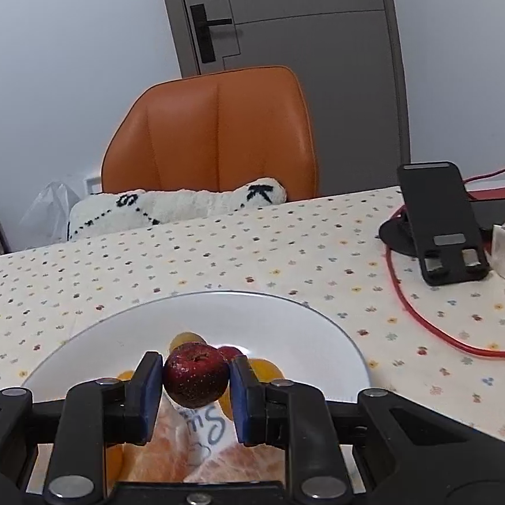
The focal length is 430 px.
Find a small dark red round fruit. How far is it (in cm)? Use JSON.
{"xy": [197, 369], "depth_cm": 13.0}
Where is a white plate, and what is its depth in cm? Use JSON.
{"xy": [312, 351], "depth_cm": 24.4}
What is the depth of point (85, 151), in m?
1.76
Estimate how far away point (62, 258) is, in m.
0.53
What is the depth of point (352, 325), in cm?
29.9
